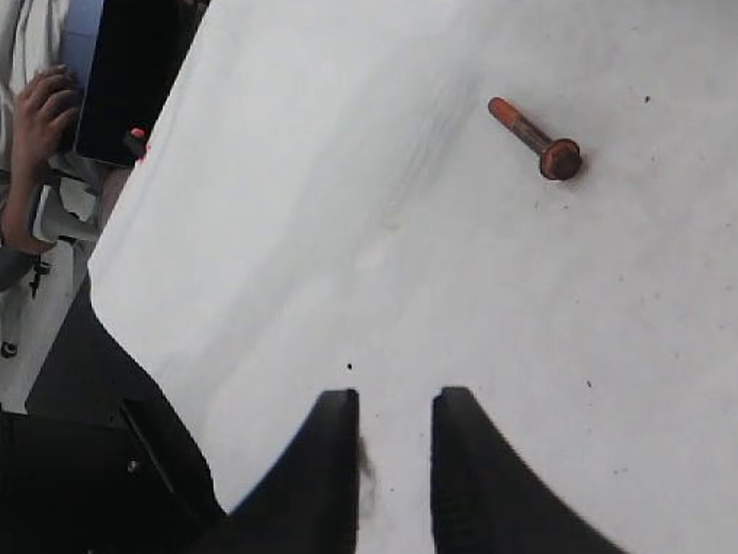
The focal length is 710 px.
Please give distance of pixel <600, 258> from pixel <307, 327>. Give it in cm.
19.5
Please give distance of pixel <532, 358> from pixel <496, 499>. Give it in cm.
23.2
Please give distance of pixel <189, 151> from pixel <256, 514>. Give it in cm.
58.2
